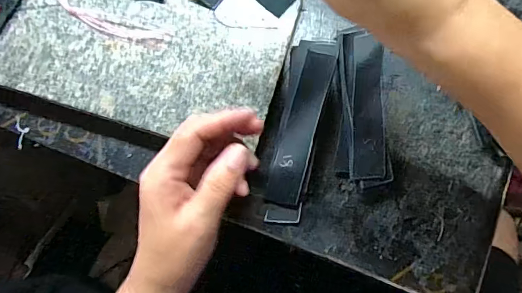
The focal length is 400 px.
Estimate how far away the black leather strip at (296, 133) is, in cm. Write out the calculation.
Edges: (320, 42), (280, 208)
True size ≈ 13.9 cm
Size in pixels = √((320 - 280)² + (208 - 42)²) = 171 px
Depth = focal length · true size / size in pixels = 400 · 13.9 / 171 = 32.5 cm
